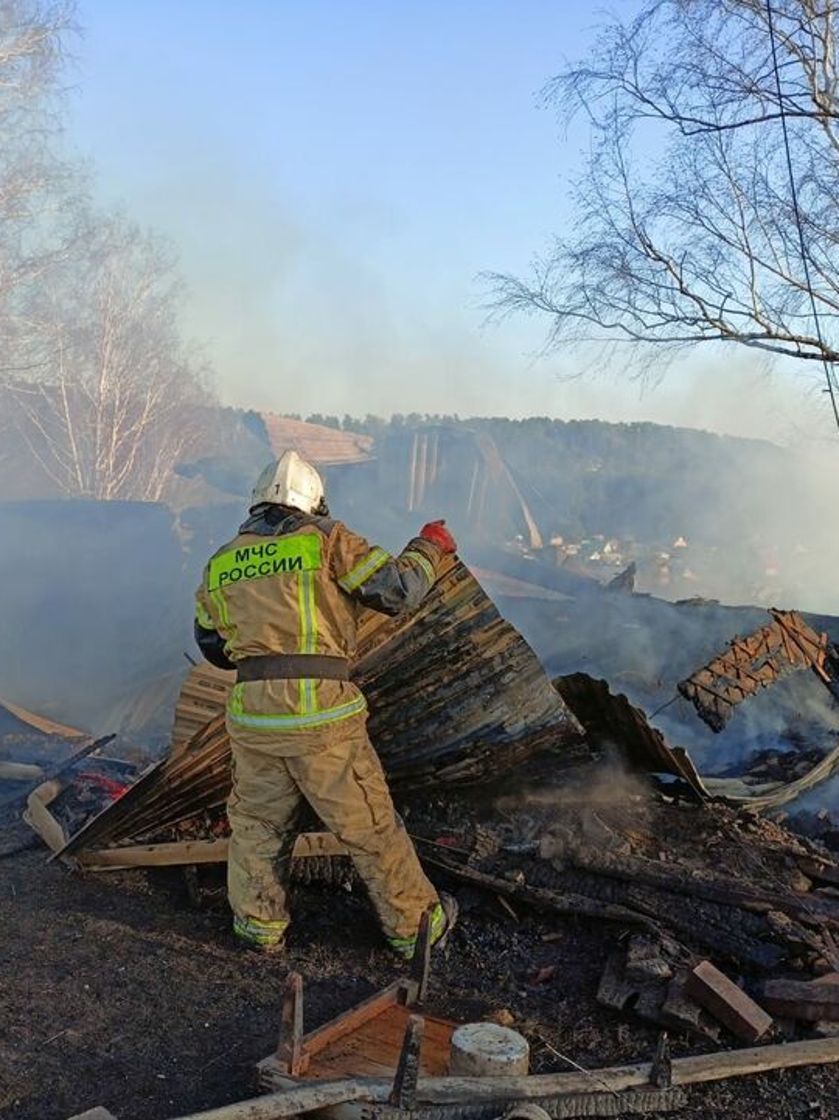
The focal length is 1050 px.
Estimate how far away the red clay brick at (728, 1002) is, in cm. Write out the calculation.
Opposite edges: (689, 970), (766, 1037)
Real span ≈ 33.7 cm
Span in the image = √((766 - 689)² + (1037 - 970)²) = 102 px
Distance from the camera = focal length × real span / span in the image = 1050 × 33.7 / 102 = 346.9 cm
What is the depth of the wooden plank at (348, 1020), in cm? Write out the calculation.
Opposite edges: (303, 1045), (405, 990)
Real span ≈ 37.7 cm
Span in the image = √((405 - 303)² + (1045 - 990)²) = 116 px
Distance from the camera = focal length × real span / span in the image = 1050 × 37.7 / 116 = 341.2 cm
